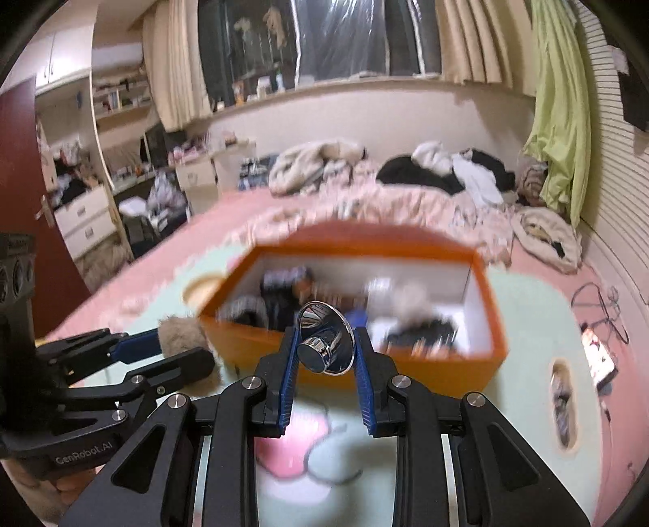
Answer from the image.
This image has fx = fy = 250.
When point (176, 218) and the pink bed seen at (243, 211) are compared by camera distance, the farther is point (176, 218).
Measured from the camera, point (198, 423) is 6.1 cm away.
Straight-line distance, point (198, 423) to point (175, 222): 166.6 cm.
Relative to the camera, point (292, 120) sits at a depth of 131.9 cm.
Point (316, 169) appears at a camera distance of 120.1 cm.
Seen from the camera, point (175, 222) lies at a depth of 139.8 cm.
